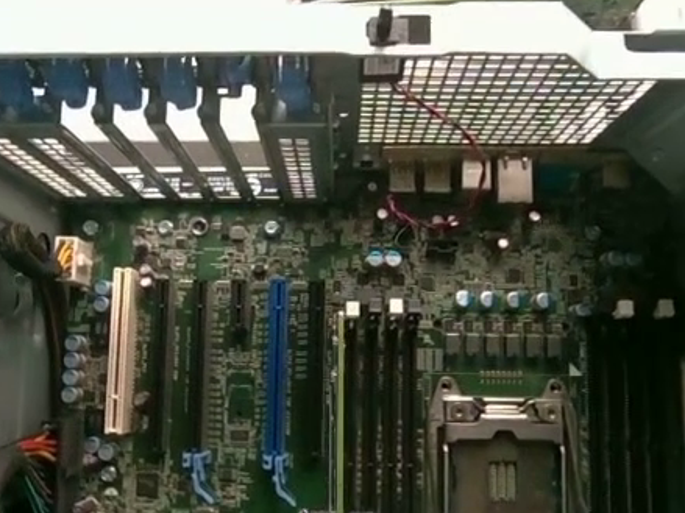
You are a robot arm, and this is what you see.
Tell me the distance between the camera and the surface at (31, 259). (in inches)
10.6 inches.
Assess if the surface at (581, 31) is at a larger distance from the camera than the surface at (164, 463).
No.
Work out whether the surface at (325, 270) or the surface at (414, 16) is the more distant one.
The surface at (325, 270).
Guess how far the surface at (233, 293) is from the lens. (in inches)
12.6 inches.
